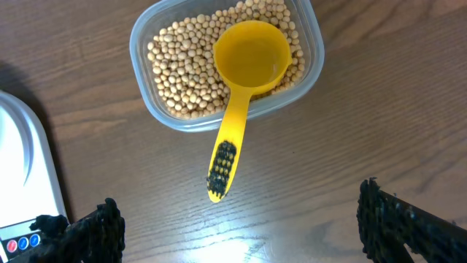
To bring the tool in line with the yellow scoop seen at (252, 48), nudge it right.
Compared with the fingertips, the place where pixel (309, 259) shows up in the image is lower.
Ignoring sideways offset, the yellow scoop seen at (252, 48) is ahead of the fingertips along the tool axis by 15.5 cm.
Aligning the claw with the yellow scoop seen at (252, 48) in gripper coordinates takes 1.8 cm right and 4.9 cm up.
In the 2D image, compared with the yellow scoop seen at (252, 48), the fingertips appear lower.
